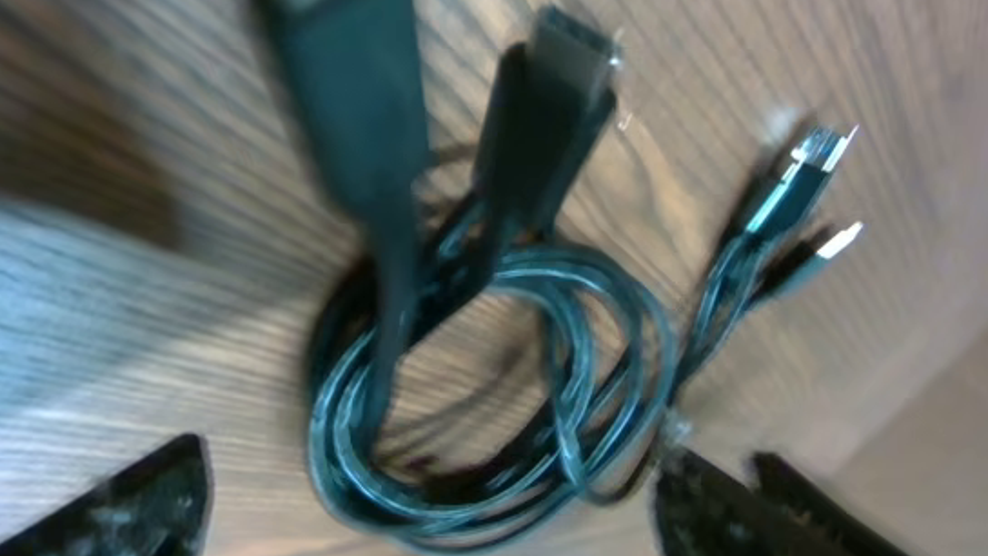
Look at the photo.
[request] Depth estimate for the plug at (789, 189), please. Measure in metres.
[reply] 0.209
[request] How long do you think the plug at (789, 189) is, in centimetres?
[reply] 4.3
